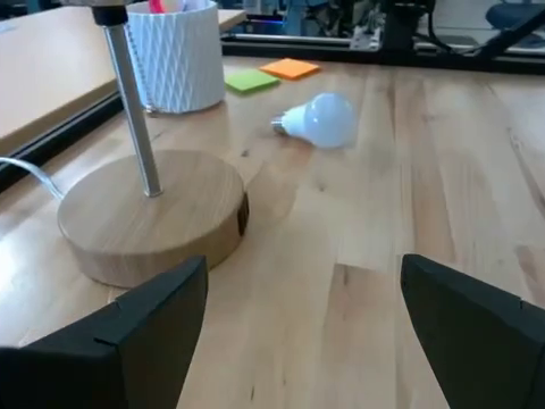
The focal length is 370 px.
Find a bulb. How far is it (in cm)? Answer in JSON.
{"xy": [320, 120], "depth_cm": 40.2}
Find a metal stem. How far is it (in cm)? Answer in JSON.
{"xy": [116, 30], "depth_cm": 21.1}
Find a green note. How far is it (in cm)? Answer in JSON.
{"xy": [246, 81], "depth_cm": 57.2}
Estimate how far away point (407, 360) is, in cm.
20.6
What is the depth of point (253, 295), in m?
0.245
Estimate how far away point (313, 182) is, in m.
0.355
